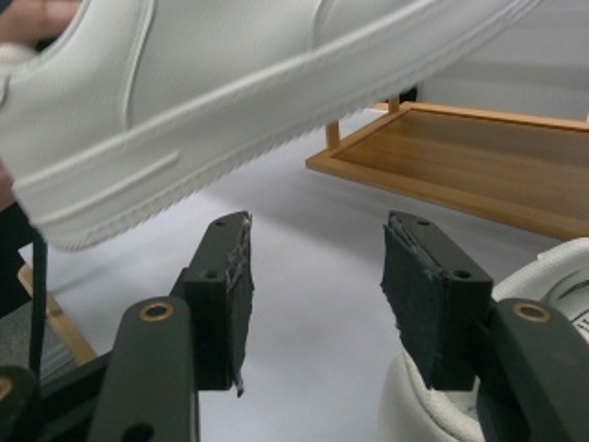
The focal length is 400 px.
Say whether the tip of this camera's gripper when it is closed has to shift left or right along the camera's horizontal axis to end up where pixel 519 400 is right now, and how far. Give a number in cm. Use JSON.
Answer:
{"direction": "right", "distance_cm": 2.7}

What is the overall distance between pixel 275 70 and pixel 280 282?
197 mm

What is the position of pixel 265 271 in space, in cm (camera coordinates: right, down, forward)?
(-2.4, 4.3, 33.7)

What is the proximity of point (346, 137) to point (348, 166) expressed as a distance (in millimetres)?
85

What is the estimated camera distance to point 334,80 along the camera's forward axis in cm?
16.8

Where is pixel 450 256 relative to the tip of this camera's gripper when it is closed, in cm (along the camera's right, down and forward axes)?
(2.5, 0.1, -3.2)

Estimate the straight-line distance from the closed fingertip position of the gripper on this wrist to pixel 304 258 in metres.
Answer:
0.233

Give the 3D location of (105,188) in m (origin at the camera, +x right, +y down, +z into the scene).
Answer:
(-0.081, -0.014, 0.169)

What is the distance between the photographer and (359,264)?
12.93 inches

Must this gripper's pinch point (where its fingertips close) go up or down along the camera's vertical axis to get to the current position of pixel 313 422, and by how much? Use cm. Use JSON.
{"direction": "down", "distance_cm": 10.7}

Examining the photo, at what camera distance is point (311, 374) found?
24.9 centimetres

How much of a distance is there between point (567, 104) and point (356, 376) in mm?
1831

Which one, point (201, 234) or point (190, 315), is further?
point (201, 234)

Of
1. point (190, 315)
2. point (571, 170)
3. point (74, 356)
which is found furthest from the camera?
point (571, 170)

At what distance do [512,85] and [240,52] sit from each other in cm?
189.6

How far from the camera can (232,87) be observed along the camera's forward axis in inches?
6.33

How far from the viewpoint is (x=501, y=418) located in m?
0.067

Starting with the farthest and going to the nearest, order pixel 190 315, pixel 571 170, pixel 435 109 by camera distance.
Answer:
pixel 435 109
pixel 571 170
pixel 190 315

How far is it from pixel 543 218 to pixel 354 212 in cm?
15.8

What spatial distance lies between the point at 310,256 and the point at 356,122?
11.88 inches

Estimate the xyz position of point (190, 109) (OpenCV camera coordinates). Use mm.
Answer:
(-42, -45, 162)

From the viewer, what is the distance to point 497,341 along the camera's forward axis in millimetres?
68

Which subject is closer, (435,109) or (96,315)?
(96,315)

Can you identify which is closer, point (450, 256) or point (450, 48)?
point (450, 256)

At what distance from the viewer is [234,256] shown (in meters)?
0.084

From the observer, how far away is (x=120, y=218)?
0.175m

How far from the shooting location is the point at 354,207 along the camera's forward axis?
1.313 feet
